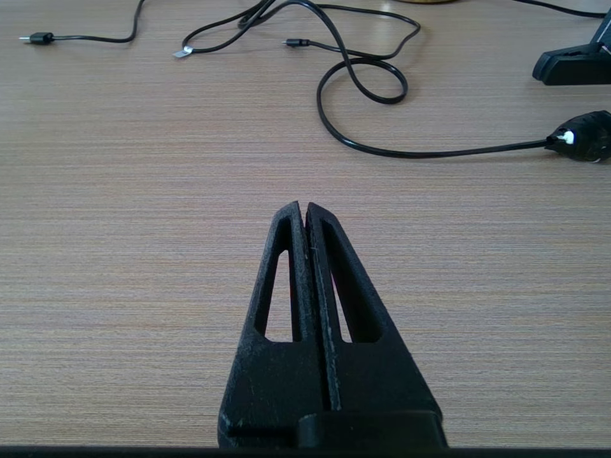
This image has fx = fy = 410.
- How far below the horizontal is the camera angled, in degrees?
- 50°
